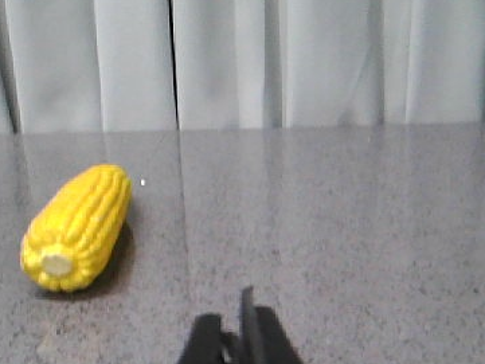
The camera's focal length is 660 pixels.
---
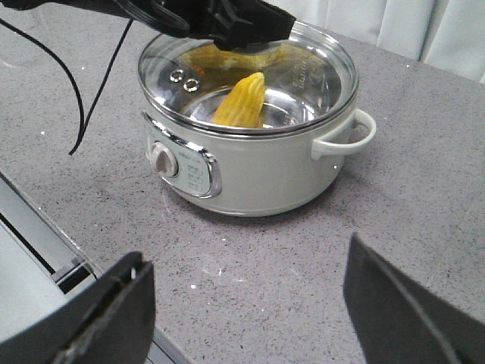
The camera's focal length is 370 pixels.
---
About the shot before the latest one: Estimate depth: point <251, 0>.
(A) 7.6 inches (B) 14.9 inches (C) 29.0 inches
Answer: C
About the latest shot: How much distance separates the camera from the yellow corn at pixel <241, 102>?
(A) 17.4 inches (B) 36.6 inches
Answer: A
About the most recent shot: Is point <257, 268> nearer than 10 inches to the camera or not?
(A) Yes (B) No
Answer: B
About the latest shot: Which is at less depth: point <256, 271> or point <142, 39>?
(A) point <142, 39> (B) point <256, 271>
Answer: B
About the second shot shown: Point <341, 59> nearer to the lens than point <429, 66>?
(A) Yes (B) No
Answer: A
